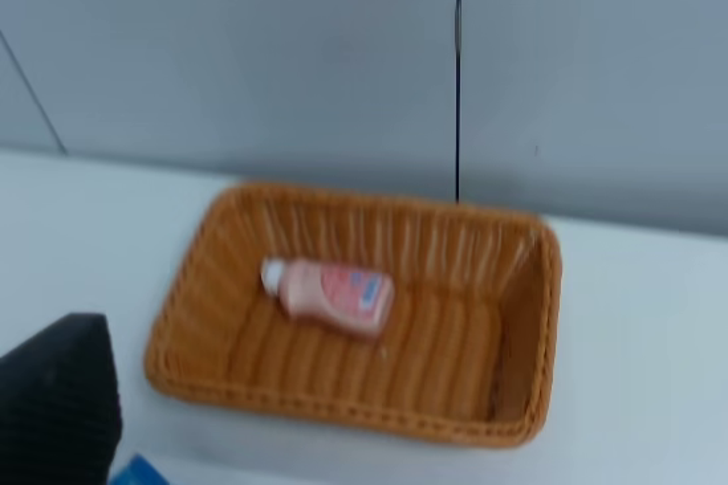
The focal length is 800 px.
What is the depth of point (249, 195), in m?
0.683
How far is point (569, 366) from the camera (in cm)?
67.2
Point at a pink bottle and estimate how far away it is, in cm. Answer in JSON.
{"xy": [349, 298], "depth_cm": 65.6}
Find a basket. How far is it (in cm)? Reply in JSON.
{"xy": [455, 371], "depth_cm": 64.9}
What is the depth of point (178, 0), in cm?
64.9
